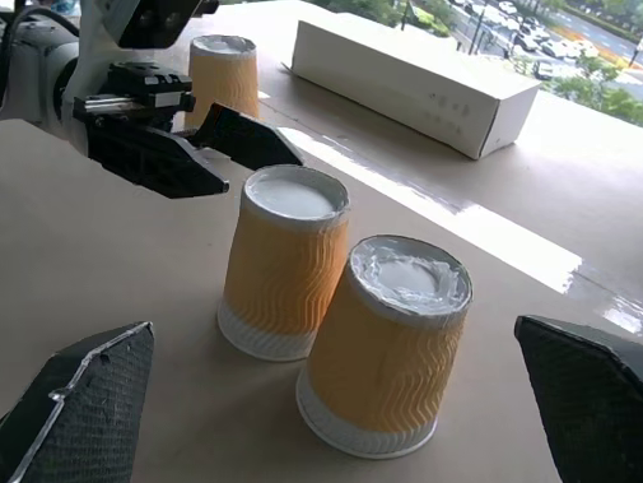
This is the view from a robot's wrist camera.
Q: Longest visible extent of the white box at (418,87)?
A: Maybe 27.9 centimeters.
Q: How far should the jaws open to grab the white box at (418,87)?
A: I'd estimate 10.0 centimeters.
